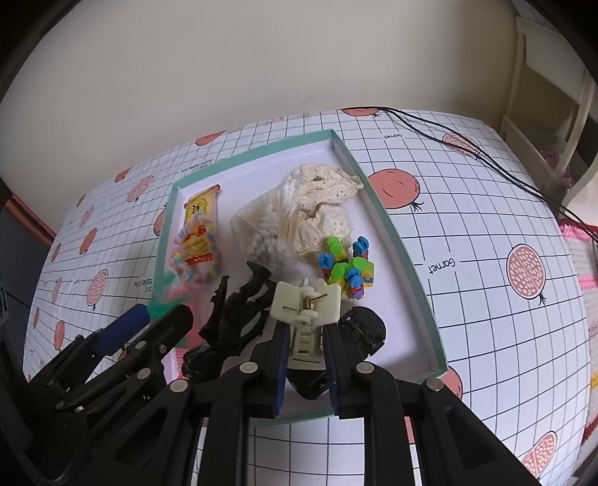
From the lens, the smooth ivory plastic clip at (307, 303) is about 4.5 in away.
The distance from the camera to point (340, 401) is 2.6 in.
The image puts point (334, 226) at a depth of 7.1 in.
